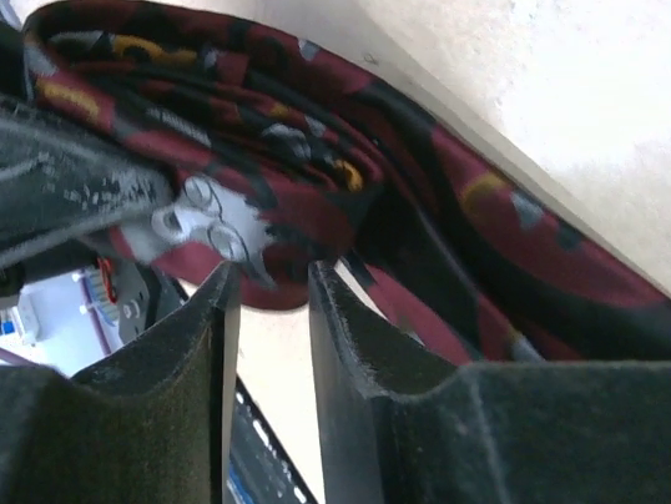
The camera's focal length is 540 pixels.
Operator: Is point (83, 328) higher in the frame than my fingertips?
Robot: No.
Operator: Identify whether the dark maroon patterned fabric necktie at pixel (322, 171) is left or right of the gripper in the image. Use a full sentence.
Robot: Relative to the end effector, the dark maroon patterned fabric necktie at pixel (322, 171) falls on the right.
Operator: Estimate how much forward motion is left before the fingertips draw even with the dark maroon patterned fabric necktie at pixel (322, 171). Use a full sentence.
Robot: For the fingertips to be even with the dark maroon patterned fabric necktie at pixel (322, 171), the arm must advance 1.9 centimetres.
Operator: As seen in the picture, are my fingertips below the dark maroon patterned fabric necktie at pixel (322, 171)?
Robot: Yes.
